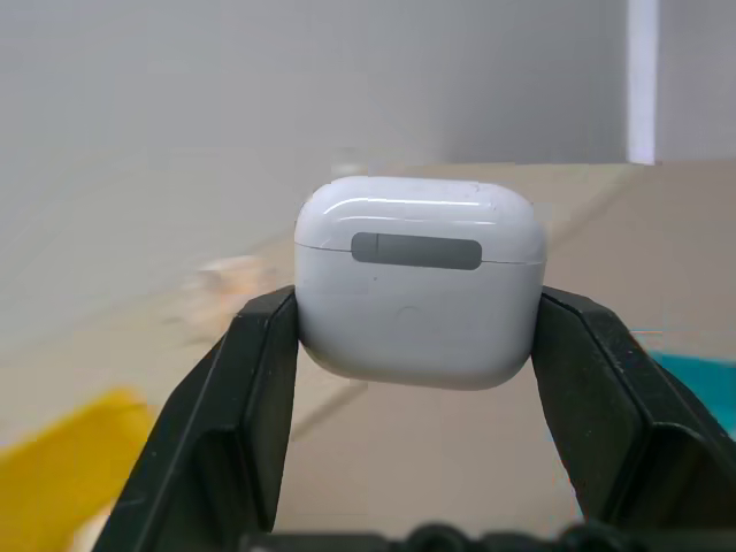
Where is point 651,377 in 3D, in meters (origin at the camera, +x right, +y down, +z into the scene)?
(0.041, 0.014, 0.064)

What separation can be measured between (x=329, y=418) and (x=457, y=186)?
0.245 meters

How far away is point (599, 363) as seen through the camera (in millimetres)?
68

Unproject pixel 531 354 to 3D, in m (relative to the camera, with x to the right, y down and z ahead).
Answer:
(0.034, 0.016, 0.094)

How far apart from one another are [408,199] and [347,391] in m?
0.257

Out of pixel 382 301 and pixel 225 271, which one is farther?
pixel 225 271

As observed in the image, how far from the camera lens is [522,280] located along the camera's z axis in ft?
0.274

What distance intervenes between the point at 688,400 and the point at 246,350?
0.210 feet

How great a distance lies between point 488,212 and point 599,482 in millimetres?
48

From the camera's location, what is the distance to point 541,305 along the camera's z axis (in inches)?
3.55

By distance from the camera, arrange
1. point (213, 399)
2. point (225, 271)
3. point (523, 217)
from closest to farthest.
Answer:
1. point (213, 399)
2. point (523, 217)
3. point (225, 271)

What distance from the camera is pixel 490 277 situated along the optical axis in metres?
0.083

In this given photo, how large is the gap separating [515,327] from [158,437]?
2.48 inches

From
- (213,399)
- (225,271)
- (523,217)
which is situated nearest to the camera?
(213,399)

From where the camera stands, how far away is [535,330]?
0.092 meters

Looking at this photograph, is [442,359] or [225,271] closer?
[442,359]

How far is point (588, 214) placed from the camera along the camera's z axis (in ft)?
1.727

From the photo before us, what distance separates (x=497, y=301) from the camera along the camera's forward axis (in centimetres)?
8.4

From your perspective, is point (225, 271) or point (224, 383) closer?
point (224, 383)

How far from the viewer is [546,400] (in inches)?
3.41

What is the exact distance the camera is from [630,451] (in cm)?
6.1

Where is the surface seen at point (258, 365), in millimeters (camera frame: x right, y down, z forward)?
(-16, 13, 67)
